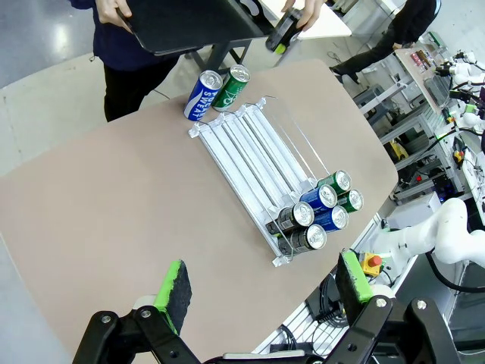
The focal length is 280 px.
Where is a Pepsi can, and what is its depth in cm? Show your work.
Position in the image: (334, 219)
Edges: (327, 211), (336, 230)
Size in pixels = sqrt((336 - 327)^2 + (230 - 211)^2) = 21 px
Physical size ≈ 4.4 cm
Distance = focal length * physical size / size in pixels = 280 * 4.4 / 21 = 58.7 cm
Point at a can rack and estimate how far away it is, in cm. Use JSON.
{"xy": [258, 164], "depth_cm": 68.3}
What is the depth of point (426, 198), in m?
1.976
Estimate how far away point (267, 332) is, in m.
0.555
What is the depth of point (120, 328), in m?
0.094
